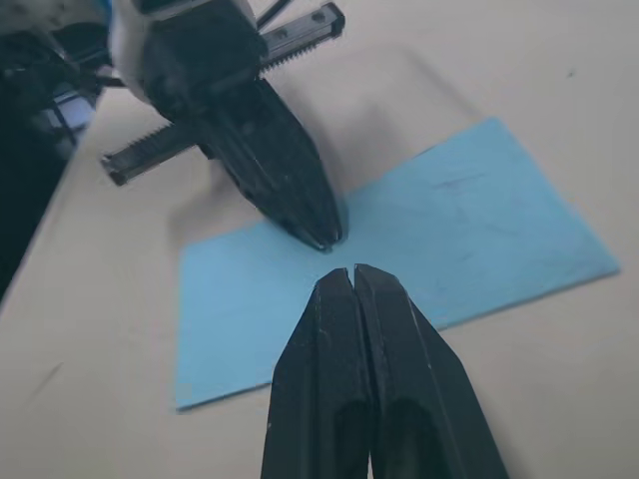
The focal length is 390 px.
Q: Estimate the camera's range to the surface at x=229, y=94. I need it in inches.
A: 5.8 in
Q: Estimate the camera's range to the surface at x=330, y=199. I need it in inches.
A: 5.8 in
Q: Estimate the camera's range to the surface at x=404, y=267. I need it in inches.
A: 5.5 in
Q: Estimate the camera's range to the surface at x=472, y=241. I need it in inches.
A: 5.5 in
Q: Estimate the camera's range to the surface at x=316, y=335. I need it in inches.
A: 2.7 in
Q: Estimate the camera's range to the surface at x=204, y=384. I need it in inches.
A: 5.3 in
